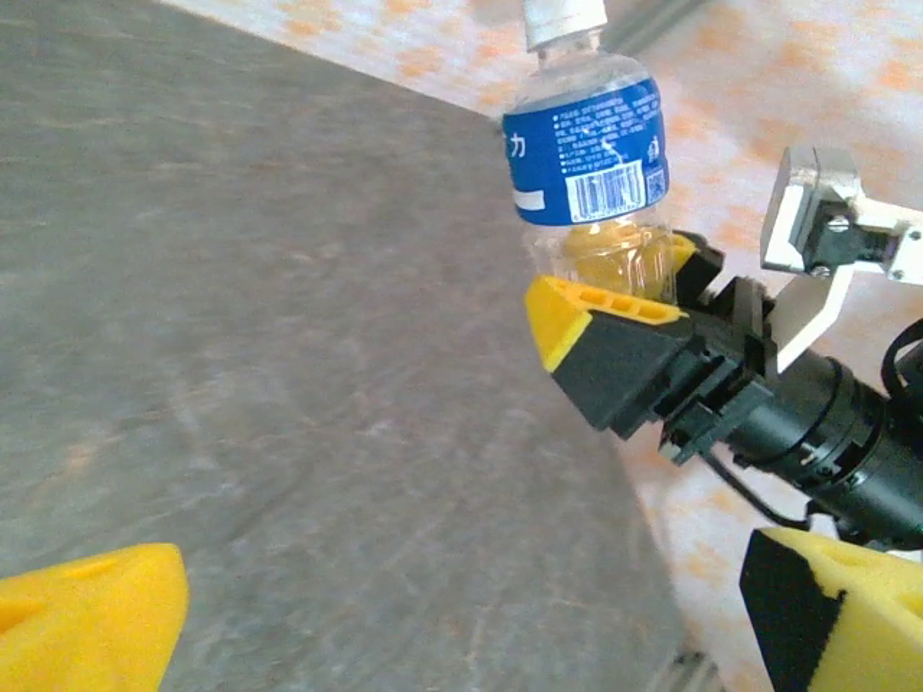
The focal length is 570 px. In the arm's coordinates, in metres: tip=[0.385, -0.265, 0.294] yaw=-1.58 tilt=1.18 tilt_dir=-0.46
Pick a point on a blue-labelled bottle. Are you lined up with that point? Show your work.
Blue-labelled bottle: pixel (584, 118)
Going straight down, the gripper lands at: (39, 635)
Gap right in the image ≈ 0.062 m
Gap up in the image ≈ 0.162 m
Image right, in the arm's axes = (cos(yaw), sin(yaw)) = (cos(-1.58), sin(-1.58)) = (-0.009, -1.000)
Image up, in the arm's axes = (-sin(yaw), cos(yaw)) = (1.000, -0.009)
Move = gap right · image right + gap up · image up = 0.062 · (-0.009, -1.000) + 0.162 · (1.000, -0.009) = (0.161, -0.063) m
Goal = tip + move = (0.385, -0.265) + (0.161, -0.063) = (0.546, -0.328) m
Length of the move = √(0.161² + (-0.063)²) = 0.173 m
Lined up (within 0.02 m)? 0.173 ≥ 0.02, so no
